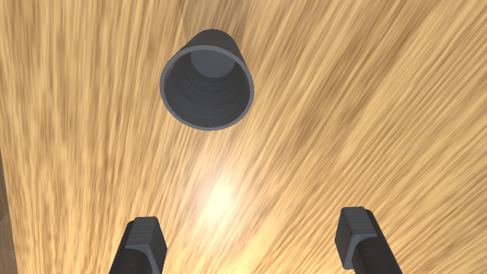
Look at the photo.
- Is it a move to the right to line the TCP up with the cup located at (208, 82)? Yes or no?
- no
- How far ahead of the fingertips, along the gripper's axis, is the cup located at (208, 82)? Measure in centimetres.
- 16.7 cm
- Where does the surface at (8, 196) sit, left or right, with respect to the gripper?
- left
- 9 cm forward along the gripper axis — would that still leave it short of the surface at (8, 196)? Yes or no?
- yes
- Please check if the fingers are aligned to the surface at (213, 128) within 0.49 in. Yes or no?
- no
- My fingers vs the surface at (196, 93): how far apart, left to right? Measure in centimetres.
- left 4.1 cm
